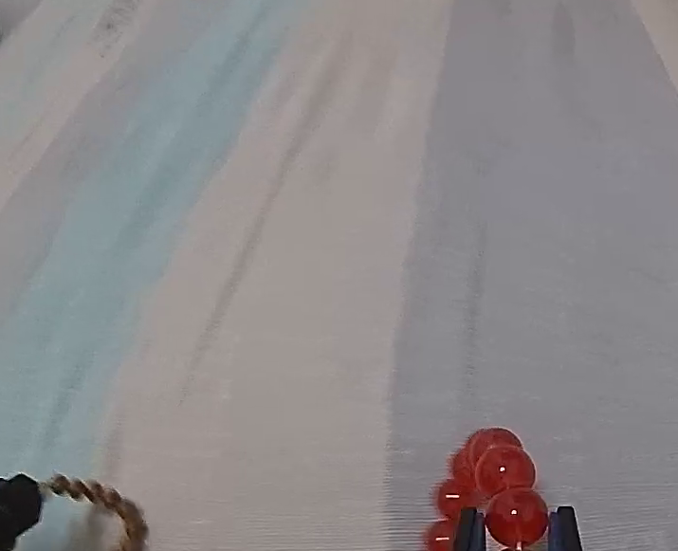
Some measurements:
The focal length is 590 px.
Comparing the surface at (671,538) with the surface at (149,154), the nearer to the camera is the surface at (671,538).
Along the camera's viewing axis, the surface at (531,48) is 14.2 inches out.
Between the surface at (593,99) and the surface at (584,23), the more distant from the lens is the surface at (584,23).
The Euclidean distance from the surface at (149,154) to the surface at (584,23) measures 13.2 inches.
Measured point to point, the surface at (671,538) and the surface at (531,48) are 12.8 inches apart.
